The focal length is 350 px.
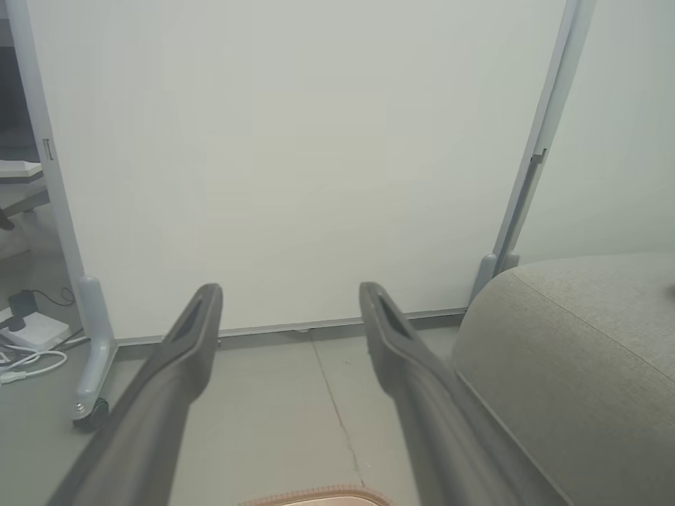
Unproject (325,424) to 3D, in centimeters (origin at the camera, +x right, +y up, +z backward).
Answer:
(-2.4, -33.0, -67.0)

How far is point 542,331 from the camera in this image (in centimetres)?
52.0

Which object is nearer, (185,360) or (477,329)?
(185,360)

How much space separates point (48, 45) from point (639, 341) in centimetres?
87.3

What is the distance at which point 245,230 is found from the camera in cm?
67.8

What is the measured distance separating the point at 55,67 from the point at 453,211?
2.637ft

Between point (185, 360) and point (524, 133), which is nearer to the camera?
point (185, 360)

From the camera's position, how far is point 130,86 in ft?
1.63

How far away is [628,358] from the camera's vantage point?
42.8 centimetres

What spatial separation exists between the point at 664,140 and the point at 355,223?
2.800 ft

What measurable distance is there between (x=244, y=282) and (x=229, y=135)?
12.16 inches

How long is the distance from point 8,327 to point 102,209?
49.8 centimetres

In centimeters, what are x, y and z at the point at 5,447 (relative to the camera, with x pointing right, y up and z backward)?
(-57.5, -34.3, -52.1)

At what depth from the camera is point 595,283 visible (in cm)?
54.0

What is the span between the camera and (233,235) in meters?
0.68

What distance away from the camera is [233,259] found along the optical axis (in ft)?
2.30

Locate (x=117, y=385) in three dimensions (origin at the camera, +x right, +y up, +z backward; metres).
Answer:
(-0.458, -0.278, -0.670)

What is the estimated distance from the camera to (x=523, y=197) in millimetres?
877

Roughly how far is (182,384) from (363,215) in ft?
2.29

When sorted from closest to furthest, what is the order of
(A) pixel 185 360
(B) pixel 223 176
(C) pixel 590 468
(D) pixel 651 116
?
(A) pixel 185 360
(C) pixel 590 468
(B) pixel 223 176
(D) pixel 651 116

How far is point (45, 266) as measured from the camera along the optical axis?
1097mm

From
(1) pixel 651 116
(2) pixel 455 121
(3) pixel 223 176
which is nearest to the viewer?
(3) pixel 223 176

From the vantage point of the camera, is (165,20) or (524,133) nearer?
(165,20)
